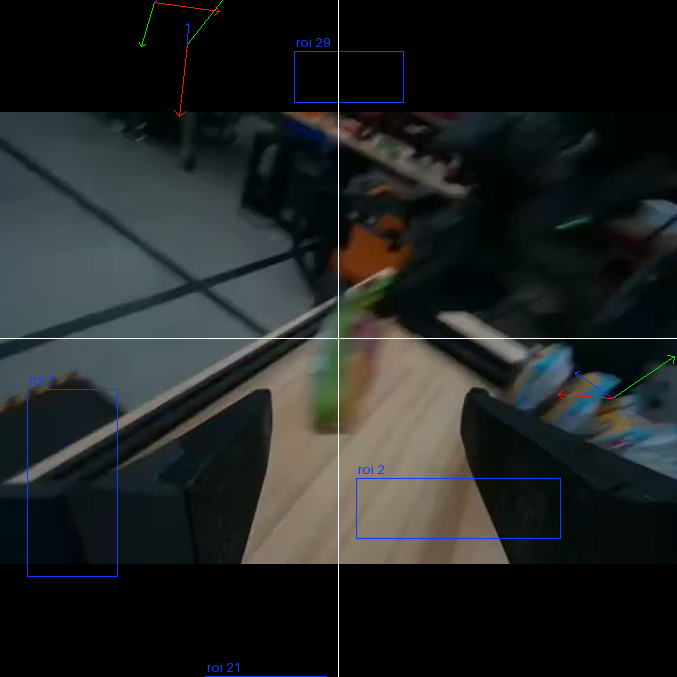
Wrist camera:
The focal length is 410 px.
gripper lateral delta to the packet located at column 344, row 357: Left 0.2 in.
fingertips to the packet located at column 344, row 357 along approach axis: 5.9 in.
